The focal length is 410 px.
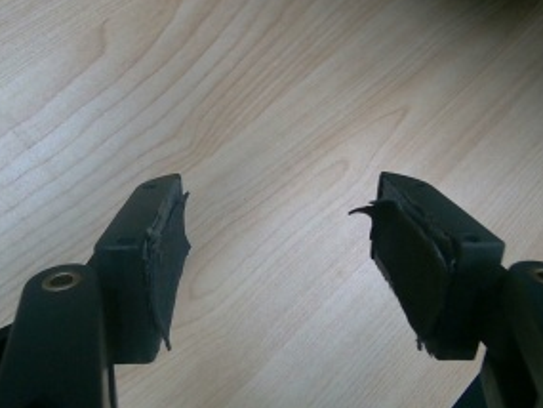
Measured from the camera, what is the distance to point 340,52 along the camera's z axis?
9.01 inches

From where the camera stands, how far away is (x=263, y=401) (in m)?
0.187

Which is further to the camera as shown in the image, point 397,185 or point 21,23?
point 21,23

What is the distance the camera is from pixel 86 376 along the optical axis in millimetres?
53

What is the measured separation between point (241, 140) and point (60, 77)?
3.59 inches

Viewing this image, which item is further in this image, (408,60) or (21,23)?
(408,60)

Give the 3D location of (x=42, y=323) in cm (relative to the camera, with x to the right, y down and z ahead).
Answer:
(-3.5, 1.8, 6.1)

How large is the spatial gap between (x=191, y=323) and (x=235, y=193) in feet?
0.211

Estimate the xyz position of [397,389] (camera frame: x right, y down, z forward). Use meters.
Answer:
(0.062, 0.091, 0.204)

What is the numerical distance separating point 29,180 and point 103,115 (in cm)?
4.5

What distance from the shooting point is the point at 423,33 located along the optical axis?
24.4 cm

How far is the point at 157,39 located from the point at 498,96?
196 millimetres

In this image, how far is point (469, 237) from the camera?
79 mm

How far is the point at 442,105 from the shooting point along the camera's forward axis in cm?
23.8

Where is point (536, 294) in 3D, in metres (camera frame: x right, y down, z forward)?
(0.043, 0.015, 0.068)

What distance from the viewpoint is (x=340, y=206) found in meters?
0.213

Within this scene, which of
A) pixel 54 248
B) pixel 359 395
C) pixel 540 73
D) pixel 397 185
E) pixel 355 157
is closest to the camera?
pixel 397 185

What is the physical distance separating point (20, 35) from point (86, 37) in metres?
0.030

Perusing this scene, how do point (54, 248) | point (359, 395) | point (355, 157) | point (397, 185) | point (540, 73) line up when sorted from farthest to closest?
point (540, 73), point (355, 157), point (359, 395), point (54, 248), point (397, 185)

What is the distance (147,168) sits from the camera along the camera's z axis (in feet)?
0.635

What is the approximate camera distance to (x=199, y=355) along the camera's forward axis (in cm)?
18.4

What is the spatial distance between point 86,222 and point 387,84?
0.173m

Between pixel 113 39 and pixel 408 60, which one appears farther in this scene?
pixel 408 60
